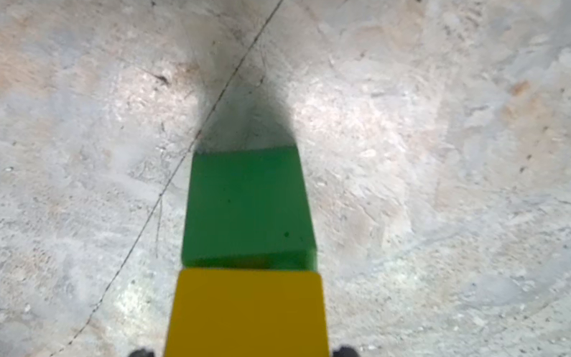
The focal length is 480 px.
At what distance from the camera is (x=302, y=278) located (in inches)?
4.31

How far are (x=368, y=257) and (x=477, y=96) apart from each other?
0.063 m

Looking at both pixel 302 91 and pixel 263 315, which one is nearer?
pixel 263 315

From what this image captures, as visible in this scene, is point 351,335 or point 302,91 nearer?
point 302,91

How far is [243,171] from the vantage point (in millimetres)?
137

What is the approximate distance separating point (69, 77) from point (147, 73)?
0.021 m

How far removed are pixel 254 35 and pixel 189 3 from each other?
0.72 inches

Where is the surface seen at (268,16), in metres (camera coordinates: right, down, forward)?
(-0.004, -0.039, 0.120)

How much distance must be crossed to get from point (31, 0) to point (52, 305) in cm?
10.6

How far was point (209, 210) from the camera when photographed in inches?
5.01

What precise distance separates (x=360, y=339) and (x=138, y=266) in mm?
89

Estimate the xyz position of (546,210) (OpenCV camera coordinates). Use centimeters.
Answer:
(8.4, 0.8, 16.8)

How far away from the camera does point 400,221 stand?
0.543 feet

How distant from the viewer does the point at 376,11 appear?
12.2cm

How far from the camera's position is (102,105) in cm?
13.1

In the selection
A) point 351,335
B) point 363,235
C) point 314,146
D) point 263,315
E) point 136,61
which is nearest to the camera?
point 263,315

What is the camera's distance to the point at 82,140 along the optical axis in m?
0.137

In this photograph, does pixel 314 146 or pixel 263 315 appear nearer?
pixel 263 315

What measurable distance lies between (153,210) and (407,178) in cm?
8.0

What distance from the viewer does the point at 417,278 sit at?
182 mm

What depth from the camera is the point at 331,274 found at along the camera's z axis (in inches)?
6.99

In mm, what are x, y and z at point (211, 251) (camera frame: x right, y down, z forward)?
(-18, 16, 119)

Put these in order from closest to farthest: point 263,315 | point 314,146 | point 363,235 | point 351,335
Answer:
point 263,315
point 314,146
point 363,235
point 351,335
